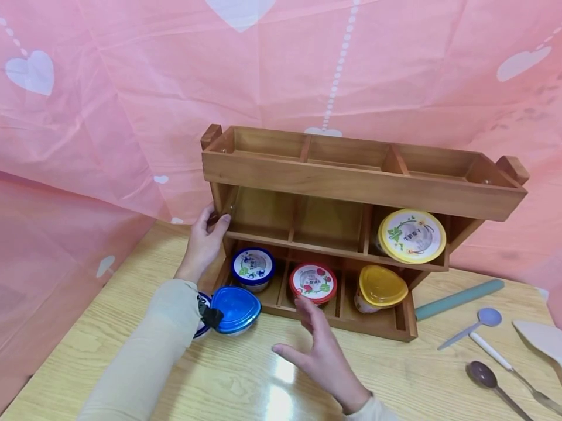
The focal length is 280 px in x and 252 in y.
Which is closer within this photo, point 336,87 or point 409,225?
point 336,87

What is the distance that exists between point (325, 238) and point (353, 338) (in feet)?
0.847

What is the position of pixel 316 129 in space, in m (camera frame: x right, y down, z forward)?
(0.056, -0.144, 0.449)

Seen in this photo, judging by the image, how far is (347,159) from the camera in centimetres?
46.8

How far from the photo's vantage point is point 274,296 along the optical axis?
63.3cm

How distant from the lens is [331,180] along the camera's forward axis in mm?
364

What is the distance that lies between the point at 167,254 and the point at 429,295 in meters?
0.642

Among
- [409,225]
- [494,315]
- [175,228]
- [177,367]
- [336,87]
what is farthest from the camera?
[175,228]

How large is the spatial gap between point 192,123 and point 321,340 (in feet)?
1.425

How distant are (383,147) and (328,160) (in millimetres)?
88

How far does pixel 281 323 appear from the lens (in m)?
0.608

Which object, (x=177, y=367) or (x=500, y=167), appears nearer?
(x=500, y=167)

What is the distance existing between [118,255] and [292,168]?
0.539 m

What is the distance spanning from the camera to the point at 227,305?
51.8 centimetres

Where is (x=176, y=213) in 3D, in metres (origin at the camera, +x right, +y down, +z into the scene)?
(-0.251, 0.008, 0.653)

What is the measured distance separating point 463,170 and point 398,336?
0.376m

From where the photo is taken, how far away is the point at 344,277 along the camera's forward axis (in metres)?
0.633

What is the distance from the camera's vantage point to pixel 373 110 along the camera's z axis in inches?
15.77

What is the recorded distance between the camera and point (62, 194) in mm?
435

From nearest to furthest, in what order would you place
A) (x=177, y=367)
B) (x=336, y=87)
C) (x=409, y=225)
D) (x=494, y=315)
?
(x=336, y=87), (x=409, y=225), (x=177, y=367), (x=494, y=315)

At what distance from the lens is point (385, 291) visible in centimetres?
55.8

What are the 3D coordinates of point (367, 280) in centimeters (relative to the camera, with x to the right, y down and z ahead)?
(17.3, 15.5, 56.6)

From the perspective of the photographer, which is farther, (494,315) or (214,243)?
(494,315)
